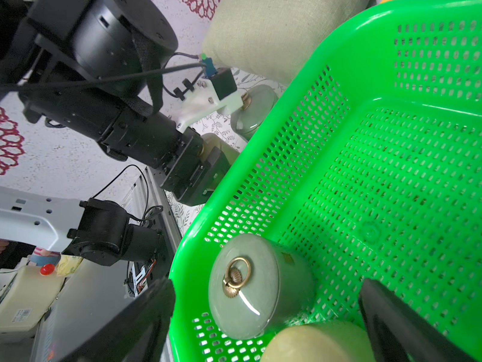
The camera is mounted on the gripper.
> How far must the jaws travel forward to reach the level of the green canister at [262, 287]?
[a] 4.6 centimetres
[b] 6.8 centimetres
[a] 4.6 centimetres
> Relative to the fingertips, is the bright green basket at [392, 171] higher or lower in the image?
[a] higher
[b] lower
[a] higher
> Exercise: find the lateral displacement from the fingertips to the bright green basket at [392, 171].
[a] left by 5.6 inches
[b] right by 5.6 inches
[b] right by 5.6 inches
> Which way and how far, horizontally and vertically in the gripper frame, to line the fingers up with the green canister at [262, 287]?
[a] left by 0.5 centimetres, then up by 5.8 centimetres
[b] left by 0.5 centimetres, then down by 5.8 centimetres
[b] left by 0.5 centimetres, then down by 5.8 centimetres
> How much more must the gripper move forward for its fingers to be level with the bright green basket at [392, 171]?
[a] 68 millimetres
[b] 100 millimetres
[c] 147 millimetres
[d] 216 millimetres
[c] 147 millimetres
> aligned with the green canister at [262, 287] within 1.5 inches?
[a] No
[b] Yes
[a] No
